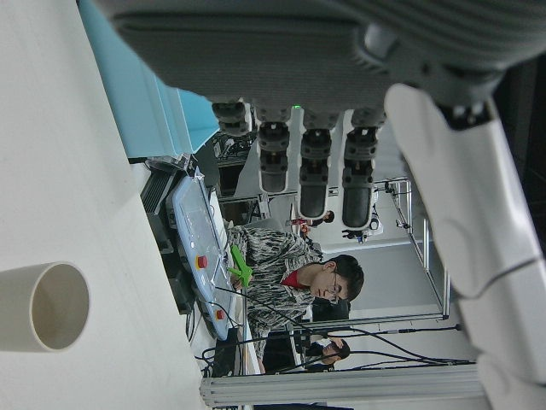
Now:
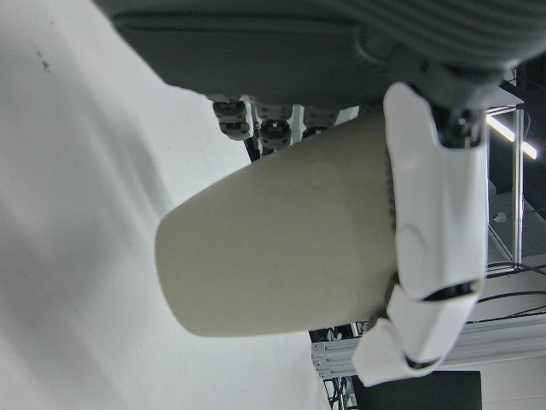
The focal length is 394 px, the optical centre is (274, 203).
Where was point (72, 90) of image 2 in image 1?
[10, 252]
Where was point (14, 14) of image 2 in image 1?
out of view
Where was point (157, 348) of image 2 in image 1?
[43, 384]
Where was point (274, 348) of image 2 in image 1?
[152, 382]
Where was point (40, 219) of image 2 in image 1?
out of view
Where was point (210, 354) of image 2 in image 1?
[84, 388]
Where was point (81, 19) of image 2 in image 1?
[22, 208]
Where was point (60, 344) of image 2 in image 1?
out of view
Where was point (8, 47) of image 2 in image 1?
out of view
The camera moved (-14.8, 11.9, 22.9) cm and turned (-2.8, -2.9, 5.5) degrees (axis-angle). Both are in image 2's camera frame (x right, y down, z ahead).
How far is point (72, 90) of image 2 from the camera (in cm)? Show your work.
Same point in image 1: (10, 252)
Lens distortion: small
Without the rotation = (10, 252) rotated by (2.8, 2.9, -5.5) degrees = (44, 255)
Shift in y = 255 - 90 = 165 px
Pixels from centre = 255 - 203 = 52 px
Depth = (focal length * move down - pixels from centre * move ahead) / shift = (394 * 11.9 - 52 * 22.9) / 165 = (4688.6 - 1190.8) / 165 = 3497.8 / 165 = 21.2 cm
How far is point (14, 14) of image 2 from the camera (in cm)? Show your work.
Same point in image 1: out of view, so can't triangulate
Depth by eye ≈ 18.4 cm
